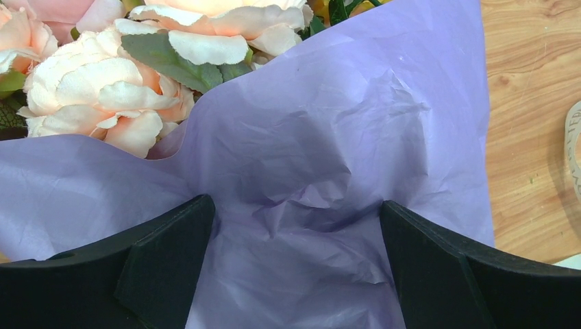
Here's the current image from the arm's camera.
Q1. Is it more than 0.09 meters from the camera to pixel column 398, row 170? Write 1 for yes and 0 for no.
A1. 1

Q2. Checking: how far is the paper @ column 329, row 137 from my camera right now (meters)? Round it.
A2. Approximately 0.12 meters.

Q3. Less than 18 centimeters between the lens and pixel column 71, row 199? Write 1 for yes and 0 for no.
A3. 1

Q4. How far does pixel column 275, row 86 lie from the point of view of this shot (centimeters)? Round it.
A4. Maybe 12 centimeters.

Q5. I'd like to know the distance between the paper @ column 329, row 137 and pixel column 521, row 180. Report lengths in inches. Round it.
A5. 8 inches

